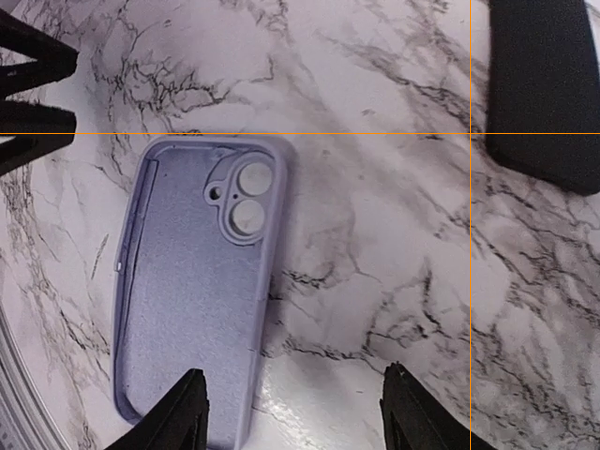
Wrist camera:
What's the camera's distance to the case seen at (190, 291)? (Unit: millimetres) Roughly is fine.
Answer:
144
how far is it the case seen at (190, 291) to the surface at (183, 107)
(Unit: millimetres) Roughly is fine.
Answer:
95
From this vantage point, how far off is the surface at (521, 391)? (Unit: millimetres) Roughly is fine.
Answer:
109
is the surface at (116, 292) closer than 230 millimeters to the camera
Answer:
Yep
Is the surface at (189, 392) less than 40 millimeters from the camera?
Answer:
Nope
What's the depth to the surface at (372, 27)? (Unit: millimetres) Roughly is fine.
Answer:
145
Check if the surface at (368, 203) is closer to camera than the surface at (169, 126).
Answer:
Yep
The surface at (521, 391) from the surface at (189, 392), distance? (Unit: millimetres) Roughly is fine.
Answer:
141
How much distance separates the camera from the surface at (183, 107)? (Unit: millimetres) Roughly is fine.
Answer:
159
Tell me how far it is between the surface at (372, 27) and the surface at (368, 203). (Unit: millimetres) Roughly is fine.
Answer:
95
